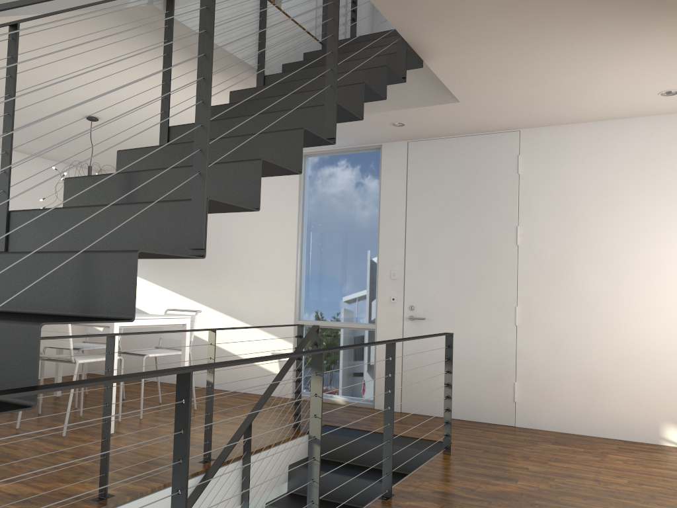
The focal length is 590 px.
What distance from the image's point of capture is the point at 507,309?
4.34m

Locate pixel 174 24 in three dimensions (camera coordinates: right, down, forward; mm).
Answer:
(-772, -1151, 2753)

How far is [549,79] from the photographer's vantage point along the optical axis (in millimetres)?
3390

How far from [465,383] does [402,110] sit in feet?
6.80

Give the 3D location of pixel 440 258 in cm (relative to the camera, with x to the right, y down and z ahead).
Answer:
(80, -8, 460)

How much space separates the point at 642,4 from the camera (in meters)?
2.53

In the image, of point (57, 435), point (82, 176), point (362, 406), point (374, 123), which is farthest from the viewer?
point (362, 406)

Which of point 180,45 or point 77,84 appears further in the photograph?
point 77,84

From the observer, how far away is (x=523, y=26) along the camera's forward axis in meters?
2.76

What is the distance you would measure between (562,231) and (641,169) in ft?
2.14

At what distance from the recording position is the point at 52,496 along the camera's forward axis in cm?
254

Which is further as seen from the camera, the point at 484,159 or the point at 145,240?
the point at 484,159

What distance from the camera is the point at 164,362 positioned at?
5856mm

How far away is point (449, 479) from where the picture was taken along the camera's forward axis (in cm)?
296

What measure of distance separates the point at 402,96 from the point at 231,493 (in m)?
2.74

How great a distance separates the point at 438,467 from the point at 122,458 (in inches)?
67.2

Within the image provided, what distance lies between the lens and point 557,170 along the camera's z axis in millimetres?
4243

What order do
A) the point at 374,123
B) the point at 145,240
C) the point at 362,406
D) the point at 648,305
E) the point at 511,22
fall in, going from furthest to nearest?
the point at 362,406
the point at 374,123
the point at 648,305
the point at 511,22
the point at 145,240

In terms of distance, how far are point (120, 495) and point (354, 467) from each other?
1.56 metres

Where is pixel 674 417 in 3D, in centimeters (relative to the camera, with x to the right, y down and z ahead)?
(219, 97, 382)

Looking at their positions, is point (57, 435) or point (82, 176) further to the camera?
point (57, 435)

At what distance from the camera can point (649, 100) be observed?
3695 millimetres

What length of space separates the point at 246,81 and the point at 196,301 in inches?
107
